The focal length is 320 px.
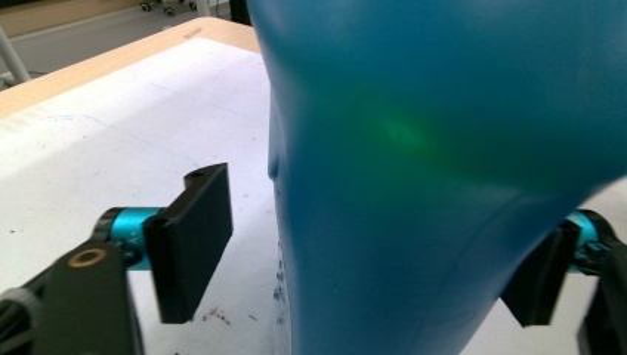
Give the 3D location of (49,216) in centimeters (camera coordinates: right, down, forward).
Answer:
(-16.6, 2.5, 20.0)

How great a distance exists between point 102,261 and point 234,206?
155 millimetres

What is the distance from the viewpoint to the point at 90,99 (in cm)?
29.8

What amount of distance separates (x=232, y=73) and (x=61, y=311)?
33.6 cm

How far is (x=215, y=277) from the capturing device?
18.0cm

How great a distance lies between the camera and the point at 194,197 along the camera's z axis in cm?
8.8

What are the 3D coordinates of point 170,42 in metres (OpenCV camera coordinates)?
(-0.189, -0.179, 0.423)

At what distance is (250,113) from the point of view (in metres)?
0.301

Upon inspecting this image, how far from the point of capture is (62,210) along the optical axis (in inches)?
8.05

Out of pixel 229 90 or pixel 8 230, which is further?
pixel 229 90

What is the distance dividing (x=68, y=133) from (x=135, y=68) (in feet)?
0.396

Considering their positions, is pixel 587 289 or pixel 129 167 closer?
pixel 587 289

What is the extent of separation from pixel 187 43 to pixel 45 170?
0.793ft

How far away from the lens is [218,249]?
0.102m

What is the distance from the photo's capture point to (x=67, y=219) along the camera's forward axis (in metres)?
0.200

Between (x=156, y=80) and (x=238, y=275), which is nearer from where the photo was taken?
(x=238, y=275)

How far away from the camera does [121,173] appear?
0.232 meters
